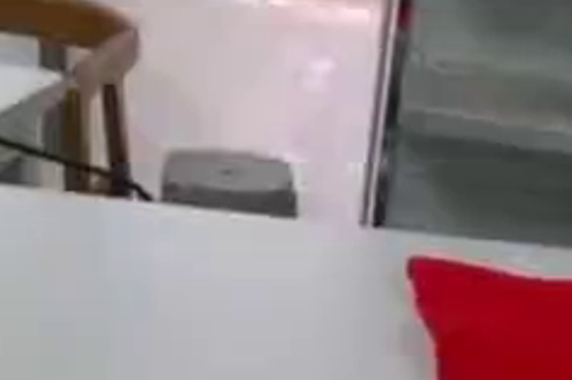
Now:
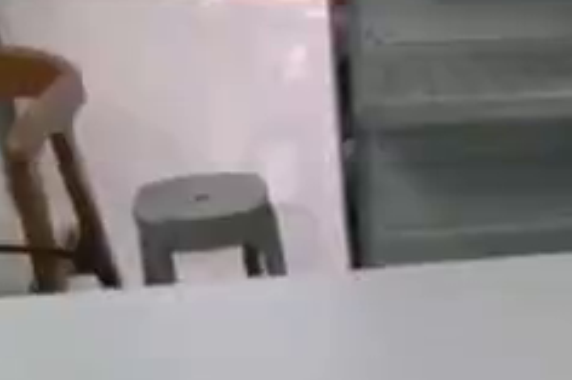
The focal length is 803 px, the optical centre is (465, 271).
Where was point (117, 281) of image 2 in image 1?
hidden
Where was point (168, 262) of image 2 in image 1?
hidden
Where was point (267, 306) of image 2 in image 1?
[329, 244]
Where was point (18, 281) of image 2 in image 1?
hidden
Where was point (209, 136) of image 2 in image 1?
[244, 118]
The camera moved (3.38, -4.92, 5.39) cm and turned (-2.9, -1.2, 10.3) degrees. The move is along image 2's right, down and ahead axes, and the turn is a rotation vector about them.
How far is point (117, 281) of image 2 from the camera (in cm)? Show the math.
Same point in image 1: hidden, so can't triangulate
Estimated depth ~ 147.7 cm
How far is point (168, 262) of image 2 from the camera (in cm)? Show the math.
Same point in image 1: hidden, so can't triangulate
Estimated depth ~ 145.5 cm
